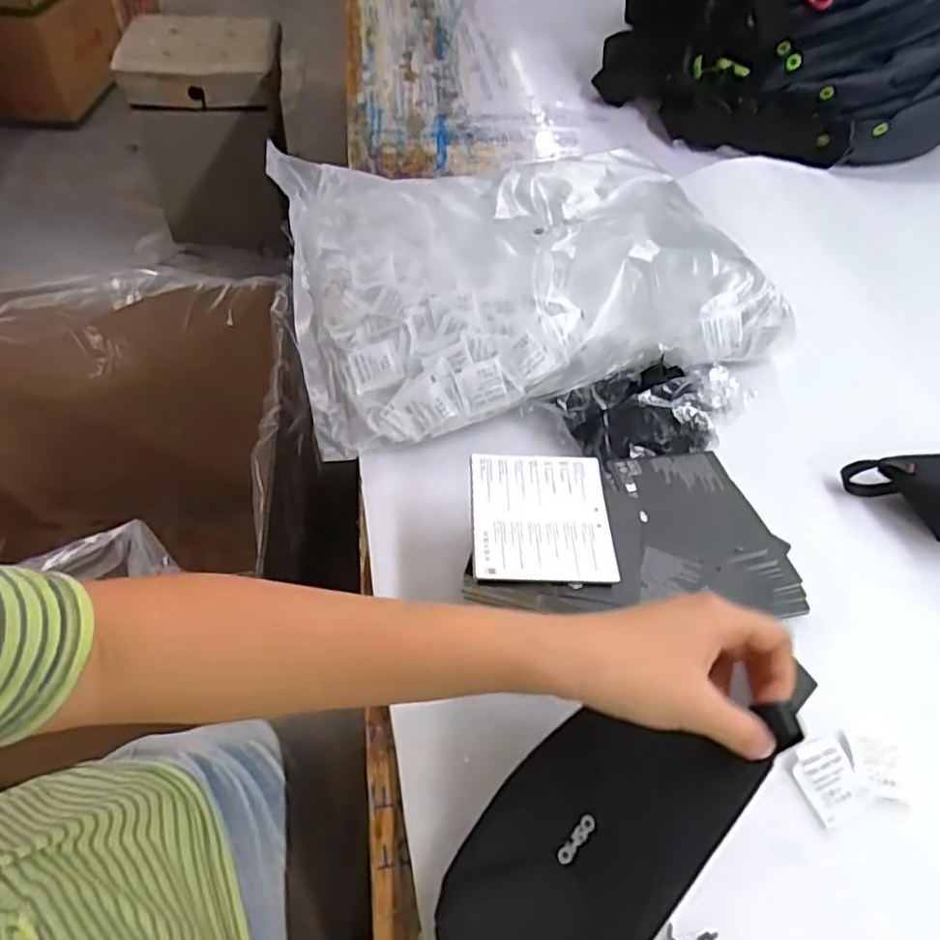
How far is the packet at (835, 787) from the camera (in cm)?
40.9
